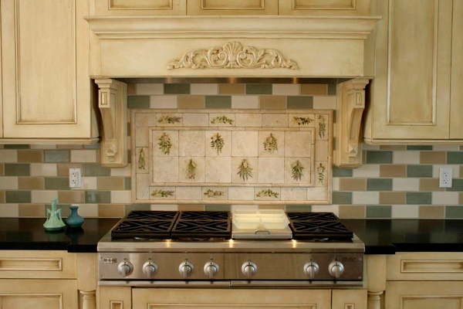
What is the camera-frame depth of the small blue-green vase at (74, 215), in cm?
236.1
